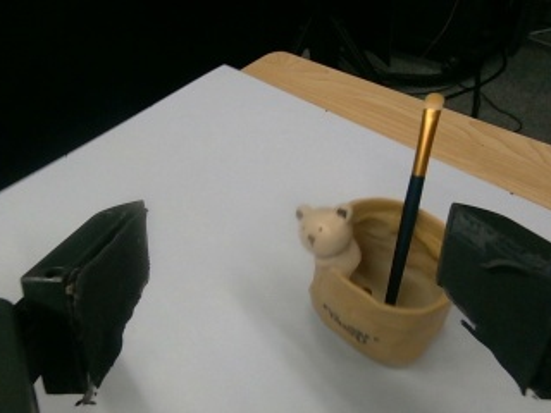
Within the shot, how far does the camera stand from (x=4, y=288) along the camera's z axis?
320 millimetres

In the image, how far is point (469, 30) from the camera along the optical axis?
135.1 cm

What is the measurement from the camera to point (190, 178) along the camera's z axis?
0.38m

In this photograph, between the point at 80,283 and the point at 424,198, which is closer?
the point at 80,283

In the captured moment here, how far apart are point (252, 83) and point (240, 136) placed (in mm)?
112

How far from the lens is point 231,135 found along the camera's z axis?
0.42 metres

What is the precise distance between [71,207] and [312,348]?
287 mm

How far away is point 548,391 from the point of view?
0.07 metres

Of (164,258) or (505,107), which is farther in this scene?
(505,107)

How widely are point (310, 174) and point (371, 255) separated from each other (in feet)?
0.43

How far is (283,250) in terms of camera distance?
0.997 ft

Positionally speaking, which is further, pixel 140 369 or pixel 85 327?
pixel 140 369

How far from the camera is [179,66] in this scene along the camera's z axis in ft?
3.45

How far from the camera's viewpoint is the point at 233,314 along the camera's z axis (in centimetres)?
27.2

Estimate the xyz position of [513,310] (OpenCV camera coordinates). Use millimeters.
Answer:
(45, 20, 73)

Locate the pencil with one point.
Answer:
[412, 202]

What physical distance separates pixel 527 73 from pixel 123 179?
1600mm

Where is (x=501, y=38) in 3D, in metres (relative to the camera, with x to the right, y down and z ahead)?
(0.856, -0.637, 1.454)
